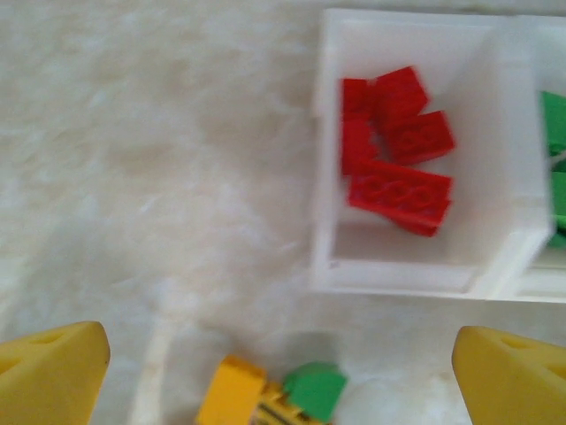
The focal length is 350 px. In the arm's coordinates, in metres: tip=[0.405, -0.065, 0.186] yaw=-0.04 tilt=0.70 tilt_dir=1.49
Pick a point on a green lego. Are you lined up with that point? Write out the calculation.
Green lego: at (315, 385)
Going straight down, the gripper lands at: (270, 316)
Gap right in the image: about 0.029 m
Gap up in the image: about -0.042 m
Image right, in the arm's axes = (cos(yaw), sin(yaw)) = (cos(-0.04), sin(-0.04)) = (0.999, -0.040)
Image up, in the arm's axes = (-sin(yaw), cos(yaw)) = (0.040, 0.999)
Move = gap right * image right + gap up * image up = 0.029 * (0.999, -0.040) + (-0.042) * (0.040, 0.999) = (0.027, -0.043) m
Goal = tip + move = (0.405, -0.065) + (0.027, -0.043) = (0.432, -0.108) m
Length of the move = sqrt(0.027^2 + (-0.043)^2) = 0.051 m
Lined up (within 0.02 m)? 0.051 >= 0.02, so no
